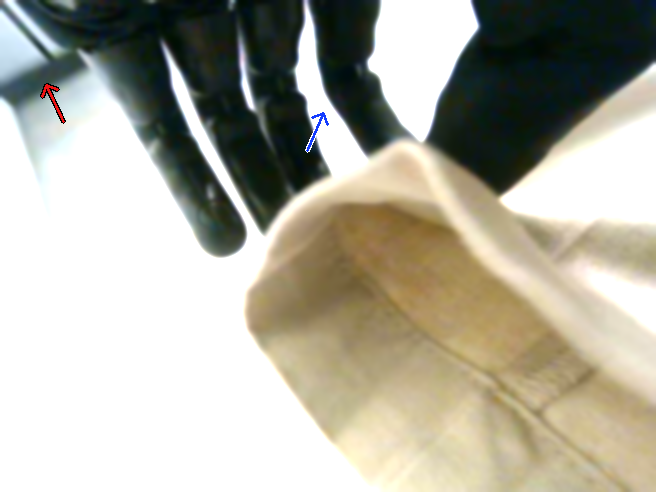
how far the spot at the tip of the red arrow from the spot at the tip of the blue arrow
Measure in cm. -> 83.7 cm
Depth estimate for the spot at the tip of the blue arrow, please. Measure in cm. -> 93.5 cm
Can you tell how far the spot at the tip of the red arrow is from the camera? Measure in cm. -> 114.3 cm
